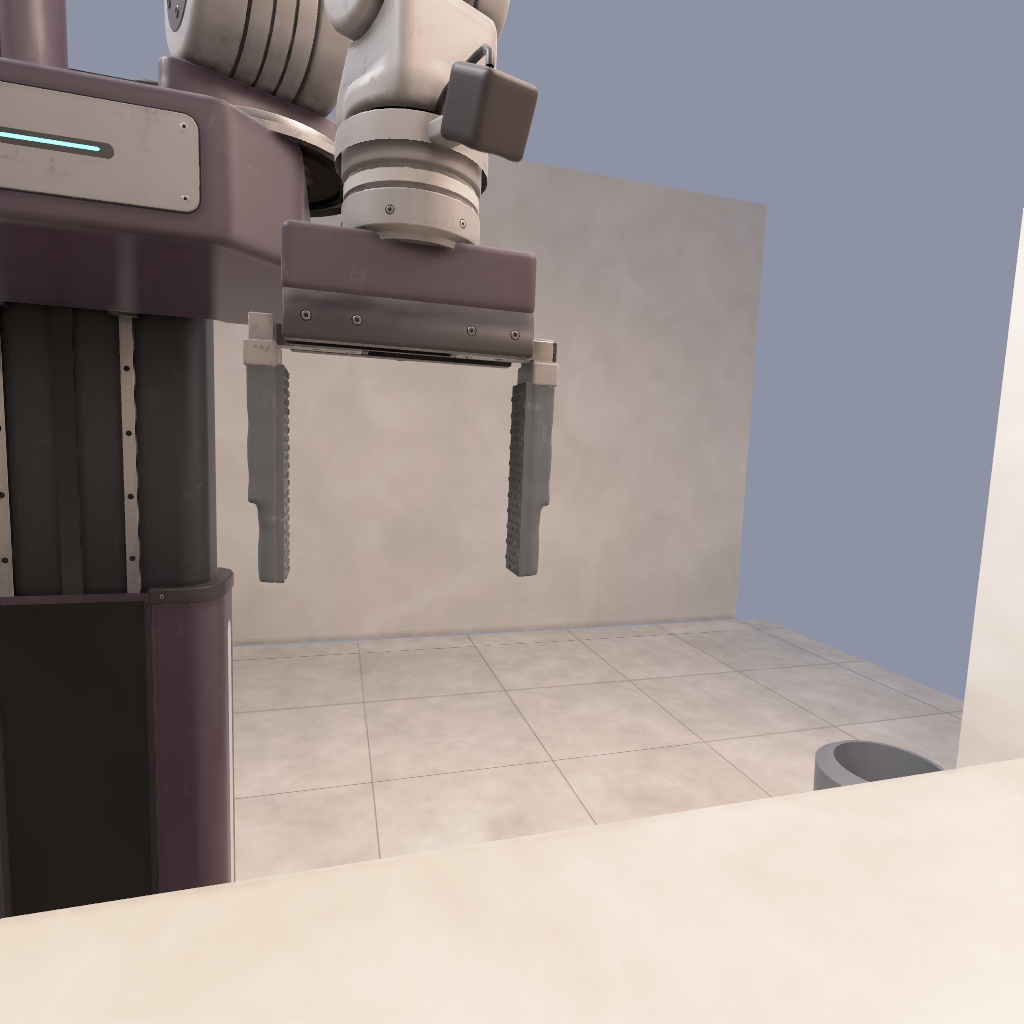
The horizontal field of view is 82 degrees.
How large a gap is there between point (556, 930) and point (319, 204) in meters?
0.510

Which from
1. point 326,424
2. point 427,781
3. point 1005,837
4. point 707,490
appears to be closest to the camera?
point 1005,837

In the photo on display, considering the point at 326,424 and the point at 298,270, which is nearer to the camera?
the point at 298,270

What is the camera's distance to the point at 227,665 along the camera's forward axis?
641 mm

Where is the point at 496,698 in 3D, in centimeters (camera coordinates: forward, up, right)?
(250.6, -79.2, -6.6)

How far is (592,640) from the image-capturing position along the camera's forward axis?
3.331 meters

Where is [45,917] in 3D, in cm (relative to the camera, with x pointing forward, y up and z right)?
(12.2, -8.4, -9.6)

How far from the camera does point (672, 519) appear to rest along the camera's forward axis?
3668 millimetres

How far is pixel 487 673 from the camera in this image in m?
2.783

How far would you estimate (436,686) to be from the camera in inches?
102.72

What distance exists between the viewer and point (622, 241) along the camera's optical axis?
3378mm

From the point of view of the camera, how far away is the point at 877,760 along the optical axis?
1.552 metres

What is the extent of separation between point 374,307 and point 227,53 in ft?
0.908

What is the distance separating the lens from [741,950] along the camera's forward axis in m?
0.119

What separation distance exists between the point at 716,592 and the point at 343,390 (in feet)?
8.507

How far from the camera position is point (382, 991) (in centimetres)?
10.7

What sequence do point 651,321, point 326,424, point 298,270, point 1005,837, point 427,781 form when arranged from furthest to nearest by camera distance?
point 651,321 → point 326,424 → point 427,781 → point 298,270 → point 1005,837

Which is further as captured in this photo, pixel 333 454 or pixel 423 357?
pixel 333 454

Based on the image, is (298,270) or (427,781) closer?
(298,270)

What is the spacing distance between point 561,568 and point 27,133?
327.6 cm

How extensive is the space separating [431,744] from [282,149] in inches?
79.89

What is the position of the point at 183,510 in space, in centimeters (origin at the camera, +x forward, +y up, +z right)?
(58.2, 0.1, -32.4)

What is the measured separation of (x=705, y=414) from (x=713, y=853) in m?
3.751
